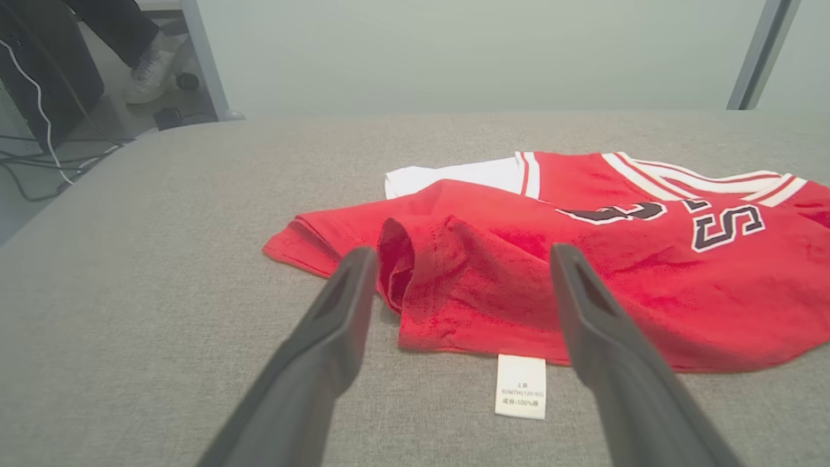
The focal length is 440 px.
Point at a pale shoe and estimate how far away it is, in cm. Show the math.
Position in the image: (147, 69)
Edges: (141, 104), (164, 34)
Size in pixels = sqrt((164 - 141)**2 + (104 - 34)**2) = 74 px
Actual size ~ 27.0 cm
Depth = focal length * actual size / size in pixels = 440 * 27.0 / 74 = 160.5 cm
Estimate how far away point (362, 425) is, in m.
0.220
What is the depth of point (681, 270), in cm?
27.4
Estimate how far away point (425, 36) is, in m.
0.758
